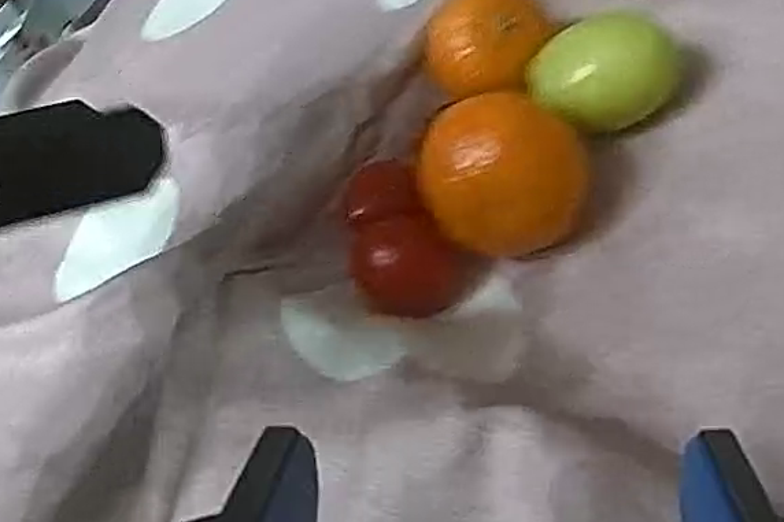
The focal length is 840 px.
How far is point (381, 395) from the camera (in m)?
0.197
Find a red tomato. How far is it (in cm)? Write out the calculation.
Pixel: (405, 271)
Edge pixels: (351, 275), (465, 259)
Span in the image = sqrt((465 - 351)**2 + (275 - 259)**2) = 115 px
True span ~ 3.3 cm
Distance from the camera = focal length * true span / span in the image = 840 * 3.3 / 115 = 24.1 cm
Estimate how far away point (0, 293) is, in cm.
35.4
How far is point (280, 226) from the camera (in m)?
0.260
